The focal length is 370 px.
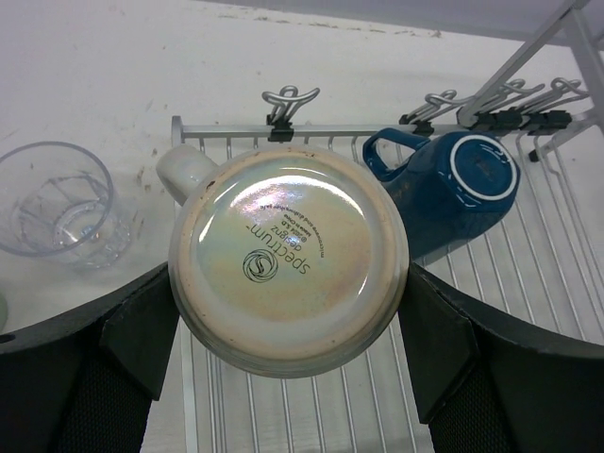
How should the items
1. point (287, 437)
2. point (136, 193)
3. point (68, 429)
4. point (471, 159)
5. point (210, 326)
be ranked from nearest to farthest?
point (68, 429) < point (210, 326) < point (471, 159) < point (287, 437) < point (136, 193)

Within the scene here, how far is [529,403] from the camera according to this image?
0.07 m

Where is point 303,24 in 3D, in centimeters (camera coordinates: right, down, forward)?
(-0.6, -25.4, 45.2)

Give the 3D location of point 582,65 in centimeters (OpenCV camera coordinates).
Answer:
(16.5, -9.9, 21.9)

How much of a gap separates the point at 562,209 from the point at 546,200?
21 mm

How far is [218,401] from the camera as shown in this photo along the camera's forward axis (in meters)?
0.30

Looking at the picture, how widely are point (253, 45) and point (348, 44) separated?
119 millimetres

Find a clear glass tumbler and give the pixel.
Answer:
[57,203]

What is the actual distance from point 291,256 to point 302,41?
1.300ft

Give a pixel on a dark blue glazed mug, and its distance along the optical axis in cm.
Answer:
(453, 189), 22.7 cm

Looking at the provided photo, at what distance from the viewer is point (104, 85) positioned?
0.37 metres

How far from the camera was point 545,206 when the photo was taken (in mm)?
428

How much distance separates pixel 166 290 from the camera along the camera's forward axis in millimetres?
125

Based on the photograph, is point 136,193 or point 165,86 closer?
point 136,193

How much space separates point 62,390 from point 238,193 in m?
0.08

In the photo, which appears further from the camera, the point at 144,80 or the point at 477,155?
the point at 144,80

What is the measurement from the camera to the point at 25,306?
296 mm

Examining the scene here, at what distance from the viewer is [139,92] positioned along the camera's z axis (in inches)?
14.83

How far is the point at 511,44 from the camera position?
0.51 meters
